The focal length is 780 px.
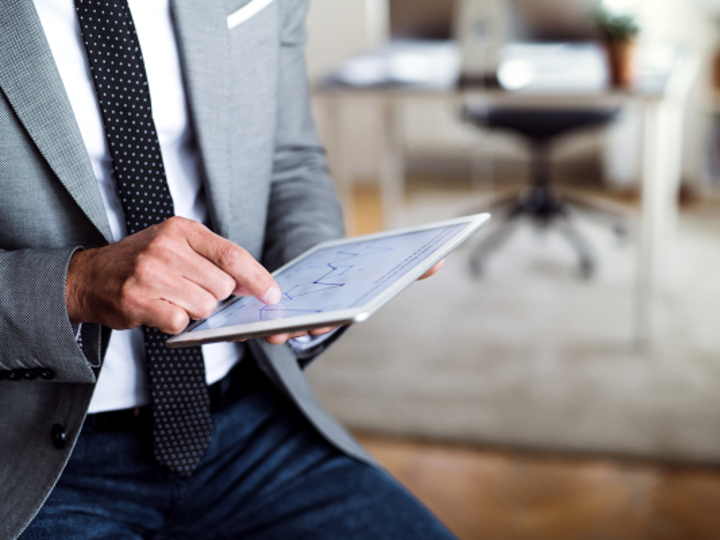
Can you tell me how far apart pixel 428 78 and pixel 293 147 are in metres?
1.77

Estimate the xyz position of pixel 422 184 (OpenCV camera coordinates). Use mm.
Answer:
(357, -493, 4502)

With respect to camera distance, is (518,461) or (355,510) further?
(518,461)

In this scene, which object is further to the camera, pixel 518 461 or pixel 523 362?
pixel 523 362

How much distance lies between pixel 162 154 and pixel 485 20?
1.96m

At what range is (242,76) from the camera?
0.99 m

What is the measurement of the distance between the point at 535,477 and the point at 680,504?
0.34m

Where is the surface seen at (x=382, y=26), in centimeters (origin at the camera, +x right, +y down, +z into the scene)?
(11, -119, 383)

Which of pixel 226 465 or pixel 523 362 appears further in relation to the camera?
pixel 523 362

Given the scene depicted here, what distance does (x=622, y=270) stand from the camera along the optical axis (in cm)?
322

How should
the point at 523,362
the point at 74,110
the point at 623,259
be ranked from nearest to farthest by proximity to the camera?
1. the point at 74,110
2. the point at 523,362
3. the point at 623,259

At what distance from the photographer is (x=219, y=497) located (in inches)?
37.8

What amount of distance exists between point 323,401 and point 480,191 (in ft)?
7.34

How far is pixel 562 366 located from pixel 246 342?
65.1 inches

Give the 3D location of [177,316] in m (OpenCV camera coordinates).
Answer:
(-0.17, 0.04, 0.73)

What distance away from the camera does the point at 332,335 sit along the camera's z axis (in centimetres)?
102

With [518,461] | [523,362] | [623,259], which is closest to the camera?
[518,461]

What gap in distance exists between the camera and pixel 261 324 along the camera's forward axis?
0.68 meters

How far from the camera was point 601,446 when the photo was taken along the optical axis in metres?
2.09

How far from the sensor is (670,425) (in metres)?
2.15

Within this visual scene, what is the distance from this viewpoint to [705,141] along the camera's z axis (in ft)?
12.6

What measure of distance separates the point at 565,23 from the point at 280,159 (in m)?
2.06

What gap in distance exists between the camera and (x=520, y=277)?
10.5 ft
